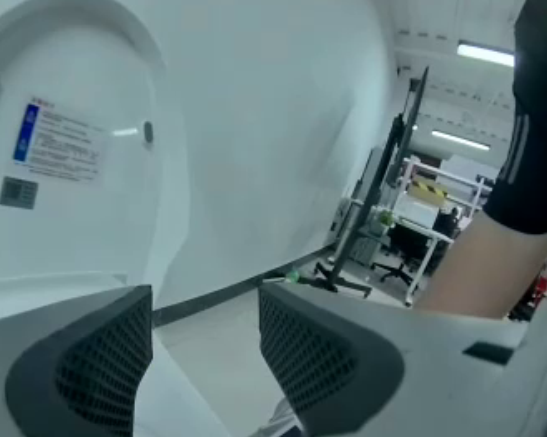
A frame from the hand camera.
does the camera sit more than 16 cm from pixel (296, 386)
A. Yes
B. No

B

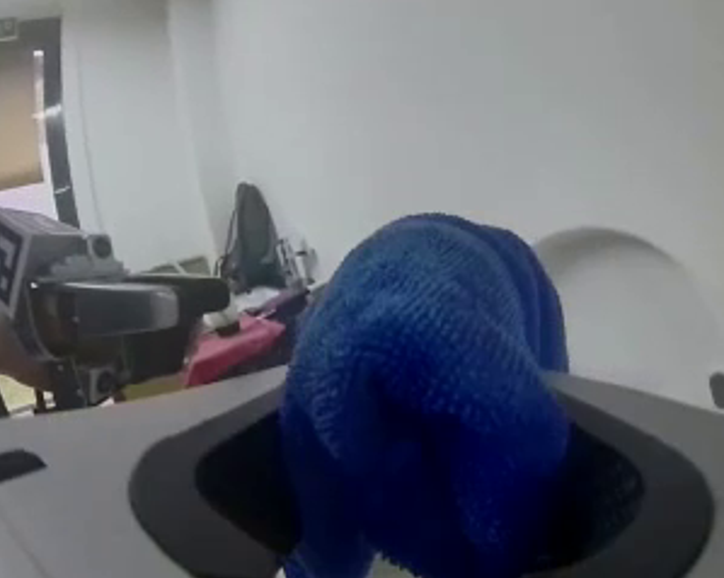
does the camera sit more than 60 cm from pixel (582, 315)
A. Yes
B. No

B

